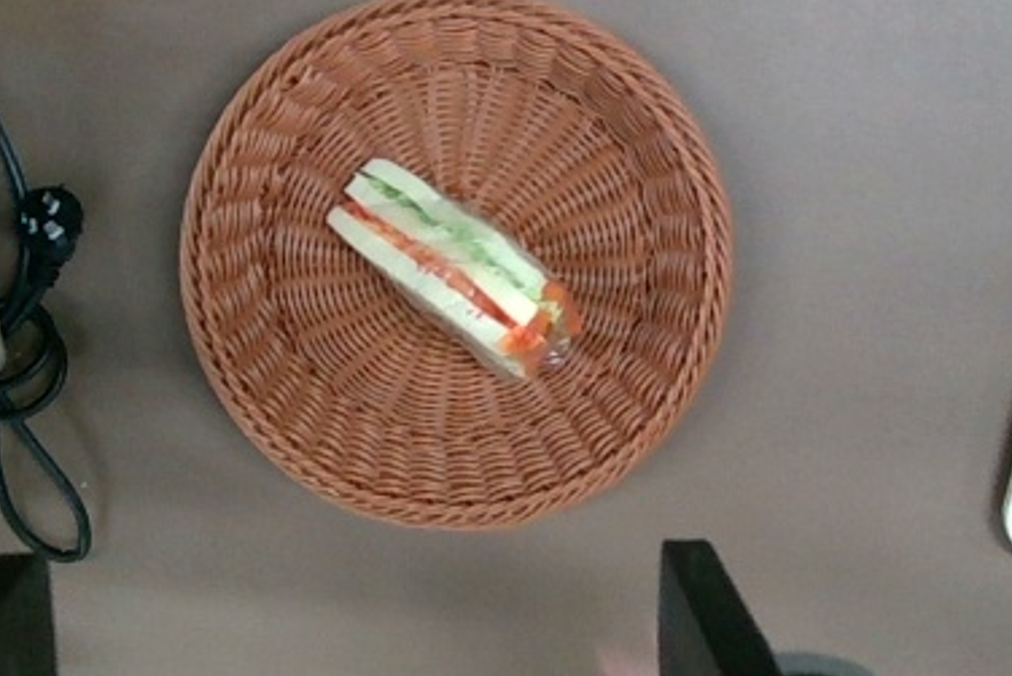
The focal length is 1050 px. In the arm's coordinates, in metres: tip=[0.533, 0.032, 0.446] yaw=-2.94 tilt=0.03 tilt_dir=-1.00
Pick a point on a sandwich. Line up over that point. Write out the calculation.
Sandwich: pixel (453, 267)
Where the gripper would land: (471, 218)
Offset right in the picture ≈ -0.009 m
Offset up in the picture ≈ -0.026 m
Picture right, in the arm's axes = (cos(yaw), sin(yaw)) = (cos(-2.94), sin(-2.94)) = (-0.980, -0.200)
Picture up, in the arm's axes = (-sin(yaw), cos(yaw)) = (0.200, -0.980)
Move = offset right · picture right + offset up · picture up = -0.009 · (-0.980, -0.200) + (-0.026) · (0.200, -0.980) = (0.004, 0.027) m
Target = tip + move = (0.533, 0.032) + (0.004, 0.027) = (0.537, 0.059) m
Length of the move = √(0.004² + 0.027²) = 0.027 m
Already lined up (within 0.02 m)? 0.027 ≥ 0.02, so no
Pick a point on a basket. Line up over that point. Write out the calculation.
Basket: pixel (434, 459)
Where the gripper would land: (471, 218)
Offset right in the picture ≈ -0.025 m
Offset up in the picture ≈ -0.147 m
Picture right, in the arm's axes = (cos(yaw), sin(yaw)) = (cos(-2.94), sin(-2.94)) = (-0.980, -0.200)
Picture up, in the arm's axes = (-sin(yaw), cos(yaw)) = (0.200, -0.980)
Move = offset right · picture right + offset up · picture up = -0.025 · (-0.980, -0.200) + (-0.147) · (0.200, -0.980) = (-0.005, 0.149) m
Target = tip + move = (0.533, 0.032) + (-0.005, 0.149) = (0.528, 0.181) m
Length of the move = √((-0.005)² + 0.149²) = 0.149 m
Already lined up (within 0.02 m)? 0.149 ≥ 0.02, so no
